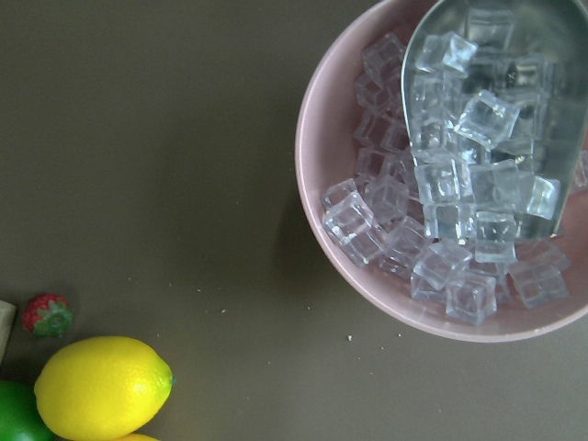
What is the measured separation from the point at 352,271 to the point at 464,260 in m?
0.066

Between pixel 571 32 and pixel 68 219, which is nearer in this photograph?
pixel 571 32

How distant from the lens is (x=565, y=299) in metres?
0.239

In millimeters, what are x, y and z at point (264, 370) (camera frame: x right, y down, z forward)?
(-24, 116, 325)

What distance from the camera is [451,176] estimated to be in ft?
0.792

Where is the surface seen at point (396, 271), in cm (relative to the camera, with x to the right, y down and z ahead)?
(6.9, 3.6, 28.9)

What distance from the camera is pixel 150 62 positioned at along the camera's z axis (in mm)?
344

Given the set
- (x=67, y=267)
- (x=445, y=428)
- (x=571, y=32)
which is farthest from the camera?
(x=67, y=267)

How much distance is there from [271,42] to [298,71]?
0.105ft

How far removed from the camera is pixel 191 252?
333 mm

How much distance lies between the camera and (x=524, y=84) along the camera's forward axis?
24.0cm

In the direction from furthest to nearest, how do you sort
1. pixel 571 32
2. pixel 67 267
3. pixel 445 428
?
1. pixel 67 267
2. pixel 445 428
3. pixel 571 32

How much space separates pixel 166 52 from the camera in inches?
13.54

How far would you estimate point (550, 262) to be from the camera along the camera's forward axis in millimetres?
244

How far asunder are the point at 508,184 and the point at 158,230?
9.80 inches

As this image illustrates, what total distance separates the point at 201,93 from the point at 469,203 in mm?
221

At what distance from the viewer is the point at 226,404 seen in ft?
1.066

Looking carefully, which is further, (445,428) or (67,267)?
(67,267)

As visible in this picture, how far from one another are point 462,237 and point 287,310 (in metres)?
0.145

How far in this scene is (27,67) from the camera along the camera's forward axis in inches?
13.73

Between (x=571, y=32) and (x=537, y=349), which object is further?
(x=537, y=349)

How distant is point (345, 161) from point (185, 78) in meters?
0.148

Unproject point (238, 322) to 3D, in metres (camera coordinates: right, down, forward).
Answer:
(-0.044, 0.080, 0.328)
